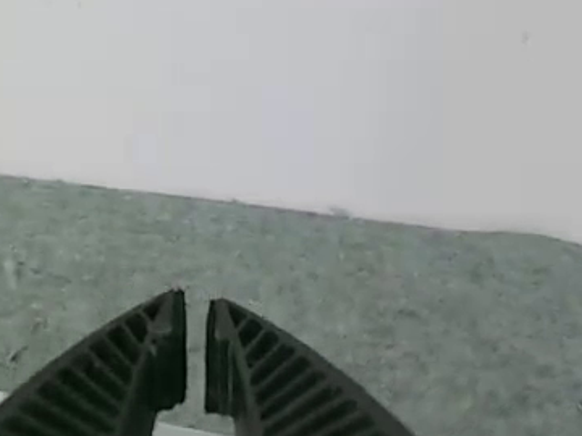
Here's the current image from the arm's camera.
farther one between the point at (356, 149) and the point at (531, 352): The point at (356, 149)
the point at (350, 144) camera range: 441 mm
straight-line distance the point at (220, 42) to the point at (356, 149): 104 mm
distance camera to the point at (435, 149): 436 mm
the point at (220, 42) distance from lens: 416 mm
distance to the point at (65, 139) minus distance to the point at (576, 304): 77 mm
